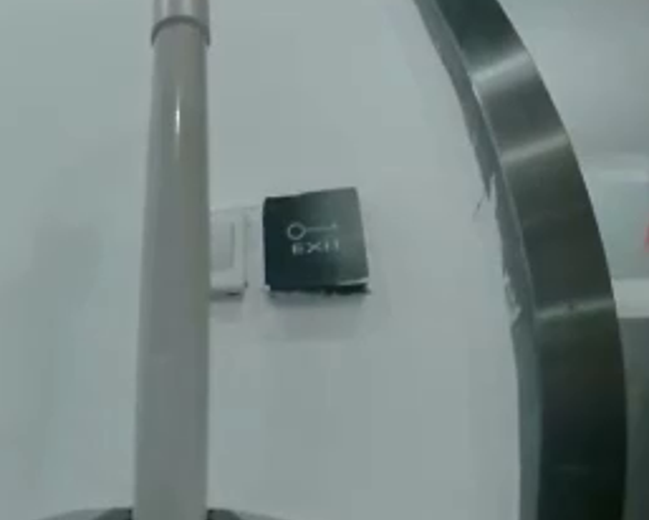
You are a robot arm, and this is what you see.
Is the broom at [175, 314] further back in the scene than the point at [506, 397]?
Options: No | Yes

No

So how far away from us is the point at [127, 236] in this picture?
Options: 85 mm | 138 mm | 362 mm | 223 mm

362 mm

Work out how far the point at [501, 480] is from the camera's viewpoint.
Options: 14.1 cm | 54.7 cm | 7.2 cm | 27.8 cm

27.8 cm

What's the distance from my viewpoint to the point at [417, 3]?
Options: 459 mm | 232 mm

459 mm

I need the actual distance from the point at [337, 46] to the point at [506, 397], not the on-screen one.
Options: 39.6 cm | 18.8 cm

39.6 cm

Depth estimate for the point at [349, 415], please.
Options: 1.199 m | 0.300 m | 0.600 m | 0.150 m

0.300 m

